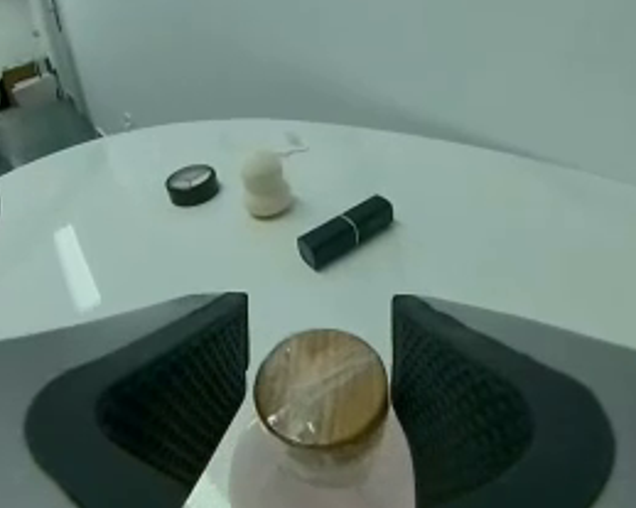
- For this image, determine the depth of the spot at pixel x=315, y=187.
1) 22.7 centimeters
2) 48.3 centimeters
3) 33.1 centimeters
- 3
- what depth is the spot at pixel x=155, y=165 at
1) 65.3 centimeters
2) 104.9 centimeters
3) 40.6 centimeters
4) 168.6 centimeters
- 3
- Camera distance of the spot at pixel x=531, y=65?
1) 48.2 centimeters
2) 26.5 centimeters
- 2
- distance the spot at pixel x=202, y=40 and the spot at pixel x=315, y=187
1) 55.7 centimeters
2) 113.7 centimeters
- 1
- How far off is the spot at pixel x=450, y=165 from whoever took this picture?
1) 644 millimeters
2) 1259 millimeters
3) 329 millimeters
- 3
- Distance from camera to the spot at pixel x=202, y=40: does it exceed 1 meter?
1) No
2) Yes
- 1
